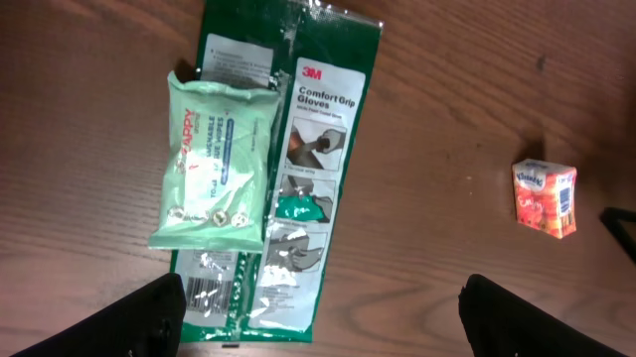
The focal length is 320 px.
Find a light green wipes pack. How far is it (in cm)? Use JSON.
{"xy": [222, 114], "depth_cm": 22.4}
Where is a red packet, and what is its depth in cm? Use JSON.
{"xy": [544, 179], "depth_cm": 31.9}
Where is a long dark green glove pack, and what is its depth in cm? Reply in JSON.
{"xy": [290, 46], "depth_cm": 25.0}
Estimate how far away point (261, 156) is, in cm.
24.1
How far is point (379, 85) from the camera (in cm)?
29.0
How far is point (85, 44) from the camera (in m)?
0.222
